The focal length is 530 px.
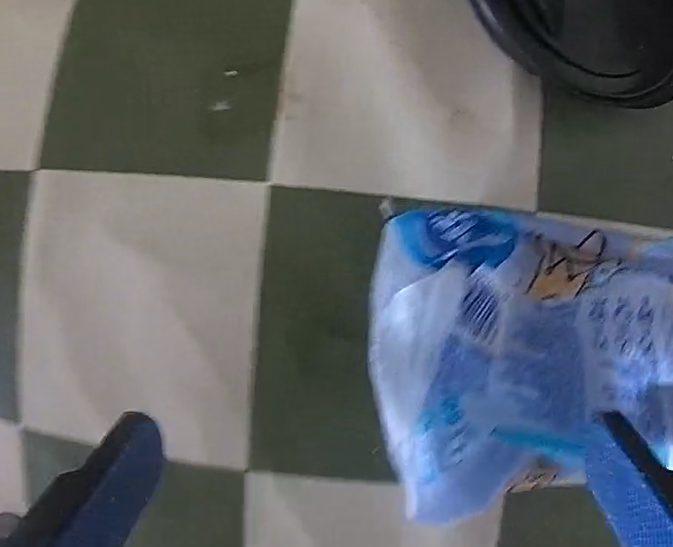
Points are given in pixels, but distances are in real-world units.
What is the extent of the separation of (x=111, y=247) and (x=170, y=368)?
0.037 meters

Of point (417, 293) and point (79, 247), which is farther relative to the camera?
point (79, 247)

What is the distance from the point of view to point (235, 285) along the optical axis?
5.40 inches

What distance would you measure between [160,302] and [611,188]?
132 mm

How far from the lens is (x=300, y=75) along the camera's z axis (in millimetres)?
137

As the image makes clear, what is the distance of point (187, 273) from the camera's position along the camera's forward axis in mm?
137

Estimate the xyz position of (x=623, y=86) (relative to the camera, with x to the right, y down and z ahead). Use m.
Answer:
(0.085, -0.056, 0.133)

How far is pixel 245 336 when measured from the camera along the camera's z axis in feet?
0.450

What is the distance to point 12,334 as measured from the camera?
0.450 feet

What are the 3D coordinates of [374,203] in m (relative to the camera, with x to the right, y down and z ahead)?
(0.010, -0.018, 0.137)

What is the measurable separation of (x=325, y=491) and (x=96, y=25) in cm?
15.4

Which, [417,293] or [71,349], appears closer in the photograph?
[417,293]

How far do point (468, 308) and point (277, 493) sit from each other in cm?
7.5

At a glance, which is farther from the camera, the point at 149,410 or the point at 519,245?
the point at 149,410

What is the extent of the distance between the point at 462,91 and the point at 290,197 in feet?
0.184

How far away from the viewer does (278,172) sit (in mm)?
137

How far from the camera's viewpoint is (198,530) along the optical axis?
13.7cm

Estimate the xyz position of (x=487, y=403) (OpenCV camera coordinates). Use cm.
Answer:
(3.3, 2.9, 11.1)

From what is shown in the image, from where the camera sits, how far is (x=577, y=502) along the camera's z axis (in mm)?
137

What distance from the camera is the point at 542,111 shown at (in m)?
0.137

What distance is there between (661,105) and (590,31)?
0.110ft
